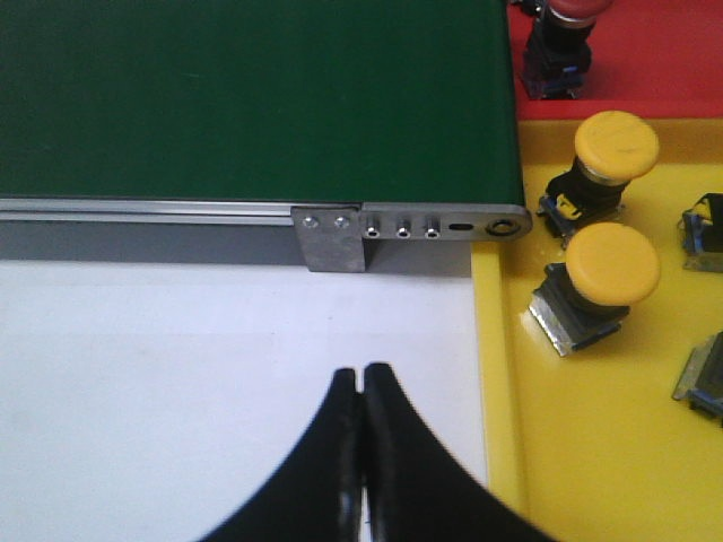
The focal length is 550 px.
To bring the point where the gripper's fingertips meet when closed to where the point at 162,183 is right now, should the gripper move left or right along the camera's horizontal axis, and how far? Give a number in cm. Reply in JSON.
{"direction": "left", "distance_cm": 9.9}

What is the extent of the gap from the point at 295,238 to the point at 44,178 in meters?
0.132

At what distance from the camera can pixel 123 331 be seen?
1.039ft

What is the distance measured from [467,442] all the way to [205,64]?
0.244 meters

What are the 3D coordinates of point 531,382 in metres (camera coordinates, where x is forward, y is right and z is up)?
(0.292, 0.091, -0.065)

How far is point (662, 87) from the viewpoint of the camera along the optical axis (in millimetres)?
371

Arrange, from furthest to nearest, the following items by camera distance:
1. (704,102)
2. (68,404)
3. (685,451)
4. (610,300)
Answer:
(704,102), (68,404), (685,451), (610,300)

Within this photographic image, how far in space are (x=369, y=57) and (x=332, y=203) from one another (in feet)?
0.313

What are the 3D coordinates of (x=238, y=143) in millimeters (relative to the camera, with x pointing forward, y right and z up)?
(284, -61, 58)

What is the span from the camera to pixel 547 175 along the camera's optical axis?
34.7cm

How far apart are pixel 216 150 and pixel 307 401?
13.8cm

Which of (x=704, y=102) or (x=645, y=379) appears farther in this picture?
(x=704, y=102)

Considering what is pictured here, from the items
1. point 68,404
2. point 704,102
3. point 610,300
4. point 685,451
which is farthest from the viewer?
point 704,102

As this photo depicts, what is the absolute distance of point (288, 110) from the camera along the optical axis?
0.292 meters

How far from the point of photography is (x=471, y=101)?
0.951 ft

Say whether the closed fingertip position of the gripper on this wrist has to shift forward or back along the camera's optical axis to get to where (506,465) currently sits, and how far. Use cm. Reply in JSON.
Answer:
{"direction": "forward", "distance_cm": 13.6}

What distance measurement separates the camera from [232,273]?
330mm

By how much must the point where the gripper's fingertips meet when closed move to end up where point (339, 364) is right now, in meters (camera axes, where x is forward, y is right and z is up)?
(0.186, -0.013, -0.026)

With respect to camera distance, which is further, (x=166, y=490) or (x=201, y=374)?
(x=201, y=374)

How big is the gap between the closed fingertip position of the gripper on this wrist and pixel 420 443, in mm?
35

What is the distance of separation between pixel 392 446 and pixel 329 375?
22.2cm

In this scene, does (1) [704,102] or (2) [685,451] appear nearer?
(2) [685,451]

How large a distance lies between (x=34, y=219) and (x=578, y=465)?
0.977ft

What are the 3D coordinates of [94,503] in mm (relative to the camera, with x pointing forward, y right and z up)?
(277, -130, -121)

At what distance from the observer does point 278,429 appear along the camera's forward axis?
11.33 inches

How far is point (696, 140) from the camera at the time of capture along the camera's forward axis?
13.08 inches

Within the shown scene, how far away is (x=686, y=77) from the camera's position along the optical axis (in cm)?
37.4
